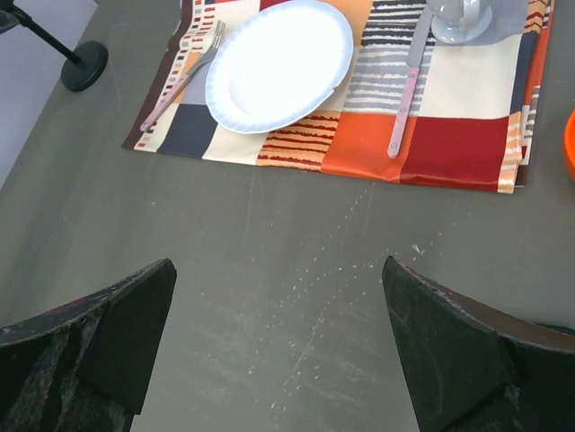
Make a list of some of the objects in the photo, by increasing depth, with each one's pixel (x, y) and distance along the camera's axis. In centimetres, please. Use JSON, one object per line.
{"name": "orange bowl", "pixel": [570, 129], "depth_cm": 28.6}
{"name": "patchwork cloth placemat", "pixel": [473, 114], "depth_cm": 36.7}
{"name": "clear glass mug", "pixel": [454, 22], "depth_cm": 37.9}
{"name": "table knife", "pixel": [418, 45], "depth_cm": 42.1}
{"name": "white plate", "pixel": [286, 60], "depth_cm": 47.9}
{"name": "fork", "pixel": [208, 56], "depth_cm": 56.6}
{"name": "black round stand", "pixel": [79, 76], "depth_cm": 68.1}

